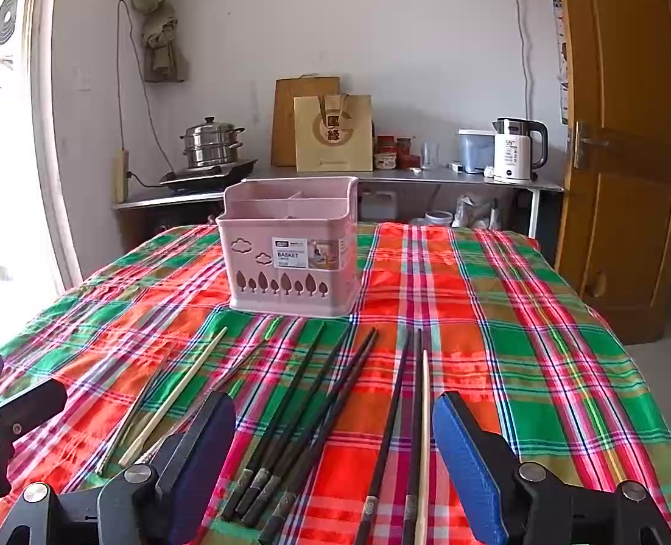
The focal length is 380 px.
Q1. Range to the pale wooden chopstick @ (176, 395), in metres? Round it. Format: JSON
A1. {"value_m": 0.28}

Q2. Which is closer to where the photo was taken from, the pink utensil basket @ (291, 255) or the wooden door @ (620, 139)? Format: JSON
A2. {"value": "pink utensil basket"}

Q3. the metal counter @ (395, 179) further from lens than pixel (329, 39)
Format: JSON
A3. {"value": false}

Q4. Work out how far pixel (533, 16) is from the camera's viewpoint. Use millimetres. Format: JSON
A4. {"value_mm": 1292}

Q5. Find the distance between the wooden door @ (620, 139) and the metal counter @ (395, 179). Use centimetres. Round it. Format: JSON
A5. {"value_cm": 94}

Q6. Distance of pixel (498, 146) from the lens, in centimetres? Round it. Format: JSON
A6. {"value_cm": 122}

